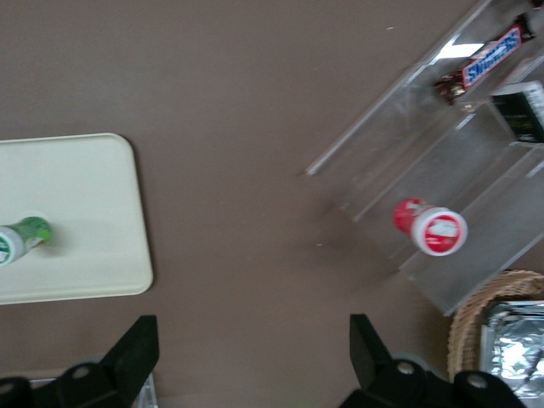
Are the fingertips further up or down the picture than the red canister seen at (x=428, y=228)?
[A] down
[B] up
A
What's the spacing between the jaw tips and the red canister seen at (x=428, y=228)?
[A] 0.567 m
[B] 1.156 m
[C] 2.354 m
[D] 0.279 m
D
